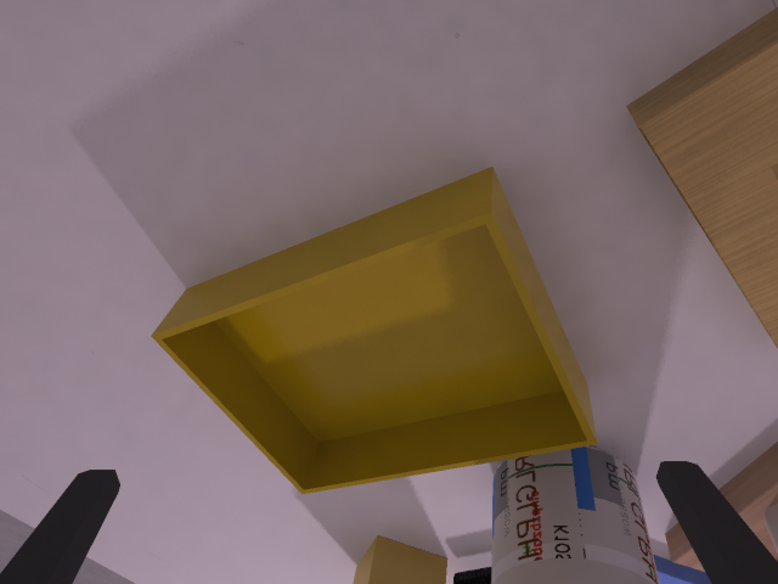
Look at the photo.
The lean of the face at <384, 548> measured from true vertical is 0 degrees.
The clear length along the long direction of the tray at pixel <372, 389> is 12.9 cm.
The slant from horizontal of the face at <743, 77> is 0 degrees.
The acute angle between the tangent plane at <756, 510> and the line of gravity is 89 degrees.
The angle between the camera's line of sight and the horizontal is 51 degrees.
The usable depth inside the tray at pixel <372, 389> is 2.7 cm.
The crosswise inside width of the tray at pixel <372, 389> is 9.9 cm.
